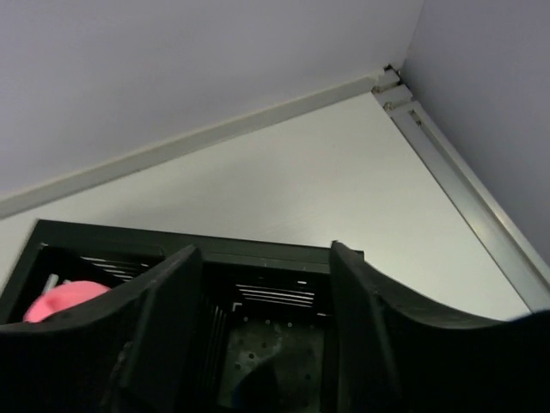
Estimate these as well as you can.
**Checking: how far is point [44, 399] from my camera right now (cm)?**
5.6 cm

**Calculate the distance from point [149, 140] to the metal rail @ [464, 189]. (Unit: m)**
0.353 m

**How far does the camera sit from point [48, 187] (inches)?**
15.2 in

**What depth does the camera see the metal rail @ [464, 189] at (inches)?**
13.8 in

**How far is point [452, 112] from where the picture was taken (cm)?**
37.7 cm

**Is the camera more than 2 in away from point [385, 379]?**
Yes

